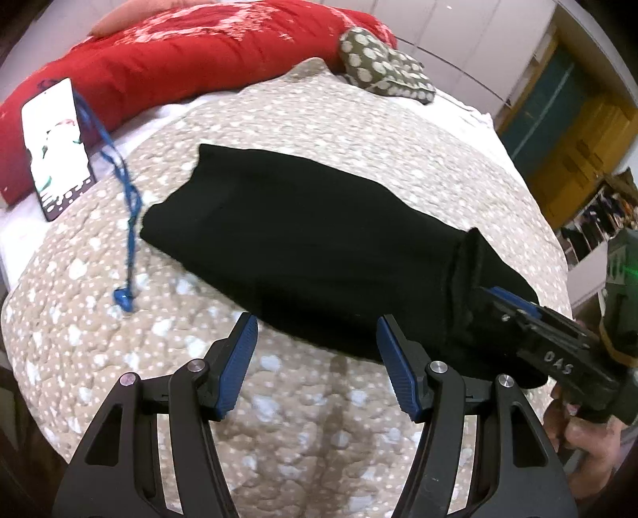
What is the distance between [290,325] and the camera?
152 mm

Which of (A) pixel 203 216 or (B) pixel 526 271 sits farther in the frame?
(B) pixel 526 271

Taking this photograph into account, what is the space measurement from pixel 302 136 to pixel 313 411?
1.006 ft

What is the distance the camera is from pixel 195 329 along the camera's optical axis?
0.140 m

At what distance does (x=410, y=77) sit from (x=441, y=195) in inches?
23.55

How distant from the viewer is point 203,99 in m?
0.293

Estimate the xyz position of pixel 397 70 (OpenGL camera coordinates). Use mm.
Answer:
(245, 572, -545)

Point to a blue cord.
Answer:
[131,240]

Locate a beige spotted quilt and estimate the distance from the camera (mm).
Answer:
[319, 418], 130 mm

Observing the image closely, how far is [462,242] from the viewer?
20.3 cm

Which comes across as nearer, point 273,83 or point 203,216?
point 203,216

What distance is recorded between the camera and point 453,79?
1.325 m

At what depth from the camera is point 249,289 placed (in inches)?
5.60

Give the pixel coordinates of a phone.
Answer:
(55,147)

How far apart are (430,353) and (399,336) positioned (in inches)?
3.22

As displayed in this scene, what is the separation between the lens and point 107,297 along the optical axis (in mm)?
123

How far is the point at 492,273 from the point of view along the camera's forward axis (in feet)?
0.617

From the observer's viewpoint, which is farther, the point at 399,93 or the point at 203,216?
the point at 399,93

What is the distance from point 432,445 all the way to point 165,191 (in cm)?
25.3

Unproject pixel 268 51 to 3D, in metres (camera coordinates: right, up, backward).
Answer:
(-0.092, 0.405, -0.340)
